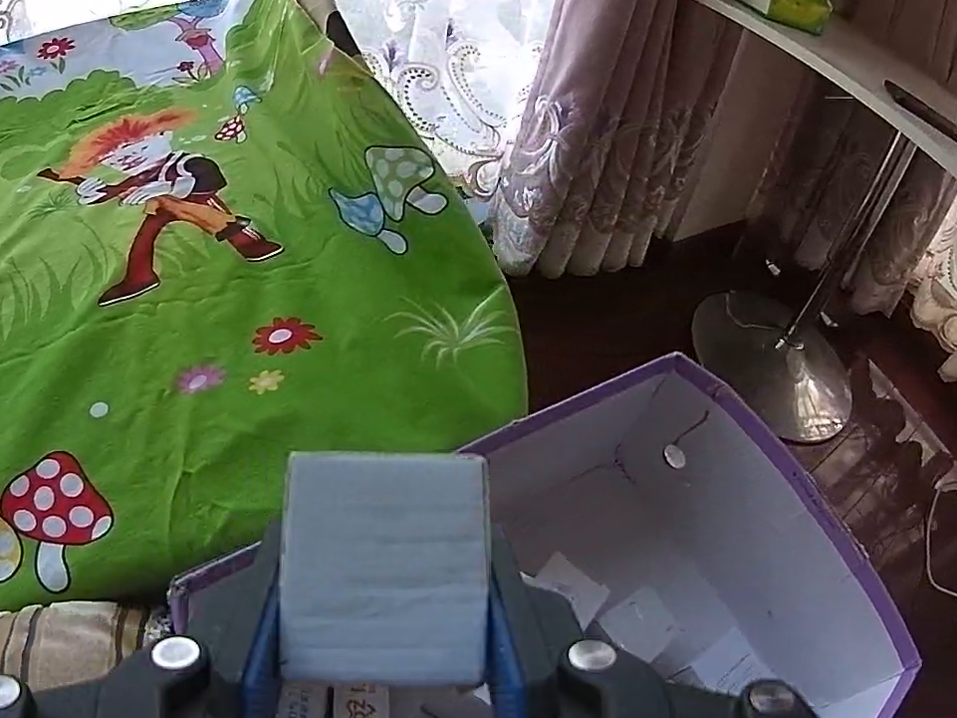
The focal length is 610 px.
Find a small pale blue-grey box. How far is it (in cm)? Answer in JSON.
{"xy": [386, 538], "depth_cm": 9.7}
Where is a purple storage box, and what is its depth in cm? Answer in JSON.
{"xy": [718, 569], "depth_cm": 34.6}
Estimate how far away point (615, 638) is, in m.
0.296
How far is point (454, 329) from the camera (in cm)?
33.8
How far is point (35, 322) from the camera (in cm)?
33.1
